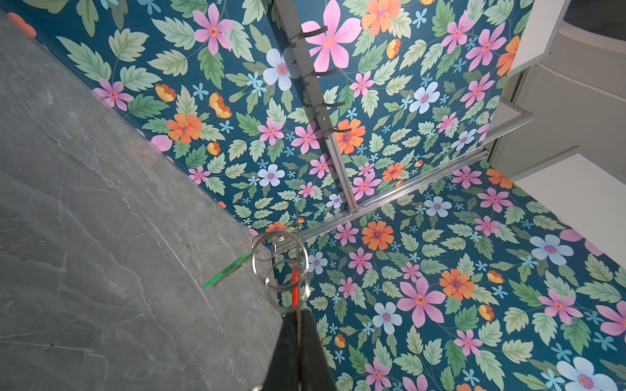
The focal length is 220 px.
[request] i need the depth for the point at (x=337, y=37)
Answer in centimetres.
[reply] 48.2cm.
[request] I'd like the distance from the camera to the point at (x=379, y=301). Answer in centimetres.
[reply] 73.0cm.
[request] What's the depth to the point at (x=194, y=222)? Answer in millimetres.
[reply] 534mm.
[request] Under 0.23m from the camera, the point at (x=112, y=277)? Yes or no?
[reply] No.
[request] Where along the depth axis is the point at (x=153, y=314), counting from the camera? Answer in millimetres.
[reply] 345mm.
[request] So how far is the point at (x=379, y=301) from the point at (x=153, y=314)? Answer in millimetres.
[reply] 645mm.
